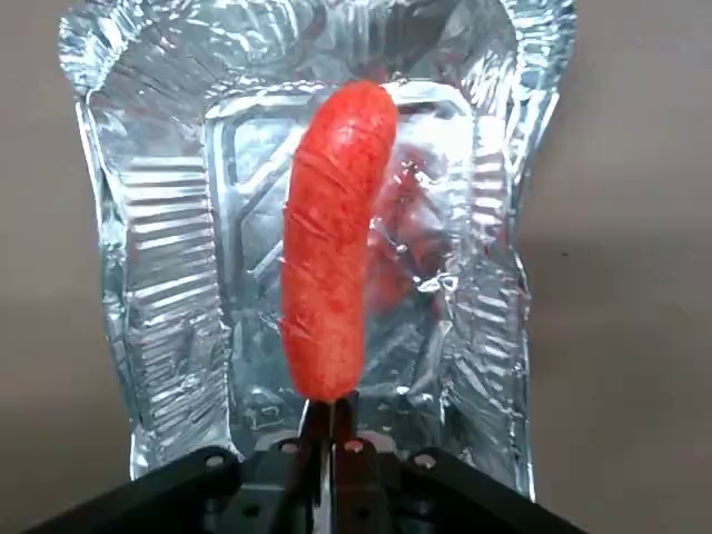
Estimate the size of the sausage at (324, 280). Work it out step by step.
Actual size ≈ 9.3 cm
Opposite edges: (308, 398), (353, 82)
Apparent size = √((353 − 308)² + (398 − 82)²) = 319 px
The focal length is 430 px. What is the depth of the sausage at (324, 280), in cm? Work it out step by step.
Distance = focal length × actual size ÷ apparent size = 430 × 9.3 ÷ 319 = 12.5 cm
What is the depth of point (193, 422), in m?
0.18
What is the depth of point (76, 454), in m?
0.22
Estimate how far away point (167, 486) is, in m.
0.09
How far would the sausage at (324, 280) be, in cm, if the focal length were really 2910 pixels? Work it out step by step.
Distance = focal length × actual size ÷ apparent size = 2910 × 9.3 ÷ 319 = 84.8 cm
